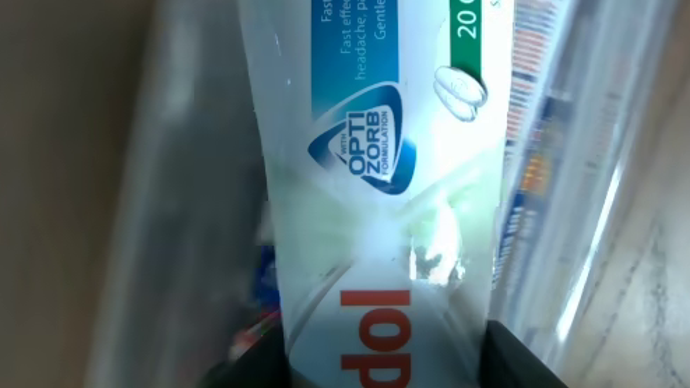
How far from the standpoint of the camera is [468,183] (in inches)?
3.26

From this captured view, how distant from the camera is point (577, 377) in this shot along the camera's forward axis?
0.672 ft

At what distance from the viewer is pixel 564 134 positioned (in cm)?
19.7

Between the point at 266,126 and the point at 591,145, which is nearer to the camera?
the point at 266,126

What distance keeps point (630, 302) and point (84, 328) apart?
0.941ft

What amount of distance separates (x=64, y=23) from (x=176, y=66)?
0.071 metres

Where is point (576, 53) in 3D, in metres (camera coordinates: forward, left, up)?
(0.193, -0.103, 0.063)

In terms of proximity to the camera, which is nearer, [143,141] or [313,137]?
[313,137]

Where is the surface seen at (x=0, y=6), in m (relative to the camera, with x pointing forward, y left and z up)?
(0.262, 0.192, 0.105)

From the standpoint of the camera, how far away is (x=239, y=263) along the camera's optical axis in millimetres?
240

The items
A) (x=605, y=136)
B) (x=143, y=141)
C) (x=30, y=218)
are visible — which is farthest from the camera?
(x=30, y=218)

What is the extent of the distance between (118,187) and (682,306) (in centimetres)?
28.6

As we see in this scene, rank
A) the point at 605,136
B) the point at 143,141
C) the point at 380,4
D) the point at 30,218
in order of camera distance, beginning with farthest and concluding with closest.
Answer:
1. the point at 30,218
2. the point at 143,141
3. the point at 605,136
4. the point at 380,4

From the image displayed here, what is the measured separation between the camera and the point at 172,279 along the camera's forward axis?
251mm

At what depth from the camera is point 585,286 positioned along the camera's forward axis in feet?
0.659

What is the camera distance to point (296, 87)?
0.271ft

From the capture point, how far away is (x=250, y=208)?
0.236 meters

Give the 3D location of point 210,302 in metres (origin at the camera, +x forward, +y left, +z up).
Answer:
(0.246, 0.071, -0.057)

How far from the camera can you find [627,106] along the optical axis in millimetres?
190

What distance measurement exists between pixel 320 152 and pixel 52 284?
10.02 inches

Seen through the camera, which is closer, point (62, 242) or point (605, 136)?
point (605, 136)

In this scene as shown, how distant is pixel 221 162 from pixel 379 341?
0.572 ft
